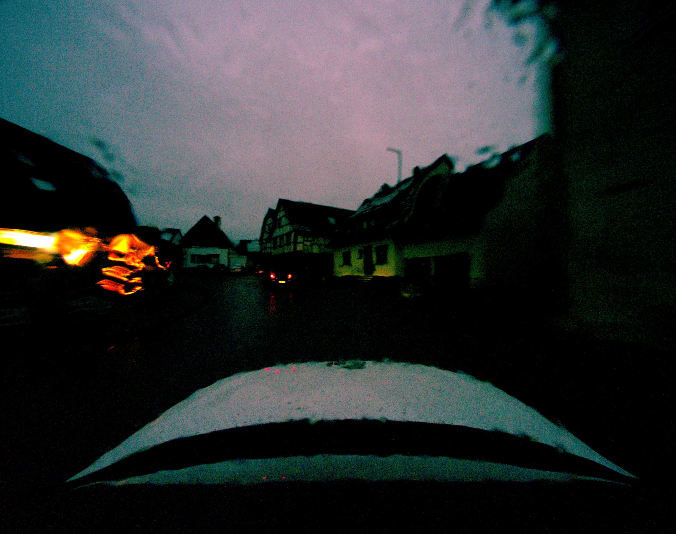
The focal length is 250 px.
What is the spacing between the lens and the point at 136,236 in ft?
43.2

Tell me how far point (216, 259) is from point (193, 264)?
11.4 feet

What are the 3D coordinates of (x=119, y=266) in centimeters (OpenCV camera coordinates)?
(-946, 6, 1072)

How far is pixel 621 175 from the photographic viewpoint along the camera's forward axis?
345 centimetres

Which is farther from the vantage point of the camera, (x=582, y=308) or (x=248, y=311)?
(x=248, y=311)

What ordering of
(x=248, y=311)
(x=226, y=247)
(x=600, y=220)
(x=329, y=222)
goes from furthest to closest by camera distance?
1. (x=226, y=247)
2. (x=329, y=222)
3. (x=248, y=311)
4. (x=600, y=220)

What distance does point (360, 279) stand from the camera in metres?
20.3

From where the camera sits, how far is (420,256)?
15.1m

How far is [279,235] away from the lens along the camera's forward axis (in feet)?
96.5

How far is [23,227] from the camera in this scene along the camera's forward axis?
5753 millimetres

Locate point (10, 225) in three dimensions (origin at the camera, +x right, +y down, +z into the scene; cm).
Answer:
(-731, -87, 556)

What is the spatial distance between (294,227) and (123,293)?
17.1 meters

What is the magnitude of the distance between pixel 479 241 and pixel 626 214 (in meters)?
8.39

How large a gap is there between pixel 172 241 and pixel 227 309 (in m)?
6.93

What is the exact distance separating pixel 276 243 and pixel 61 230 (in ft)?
81.1

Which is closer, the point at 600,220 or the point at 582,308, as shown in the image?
the point at 600,220

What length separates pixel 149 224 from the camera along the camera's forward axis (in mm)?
14642

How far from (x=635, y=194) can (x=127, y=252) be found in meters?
17.6

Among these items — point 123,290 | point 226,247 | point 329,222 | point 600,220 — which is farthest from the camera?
point 226,247

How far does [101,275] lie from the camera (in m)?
7.66

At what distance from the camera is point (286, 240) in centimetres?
2767

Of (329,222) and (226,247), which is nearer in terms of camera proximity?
(329,222)

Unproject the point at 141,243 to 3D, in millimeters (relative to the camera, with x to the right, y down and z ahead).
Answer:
(-10544, -1149, 13236)
